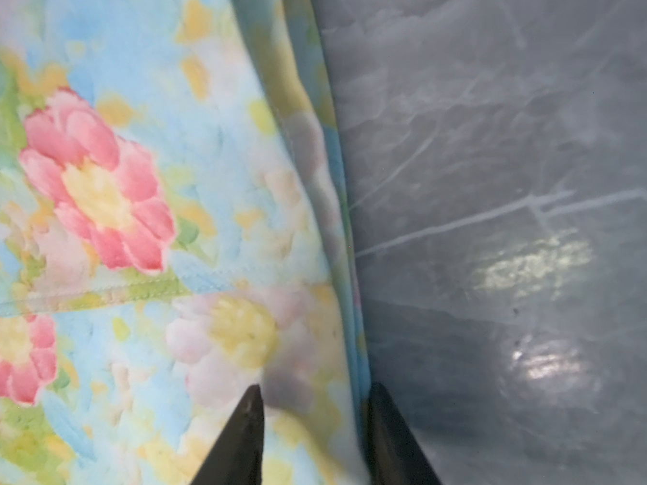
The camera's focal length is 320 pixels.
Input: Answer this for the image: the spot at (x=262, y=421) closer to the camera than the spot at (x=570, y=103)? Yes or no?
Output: No
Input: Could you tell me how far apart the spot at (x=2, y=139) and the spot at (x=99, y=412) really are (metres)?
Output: 0.097 meters
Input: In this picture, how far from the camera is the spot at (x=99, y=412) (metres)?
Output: 0.126 meters
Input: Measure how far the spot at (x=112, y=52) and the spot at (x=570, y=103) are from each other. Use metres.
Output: 0.116 meters
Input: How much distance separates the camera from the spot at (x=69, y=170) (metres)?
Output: 0.096 meters
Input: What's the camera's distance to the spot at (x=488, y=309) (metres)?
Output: 0.088 meters
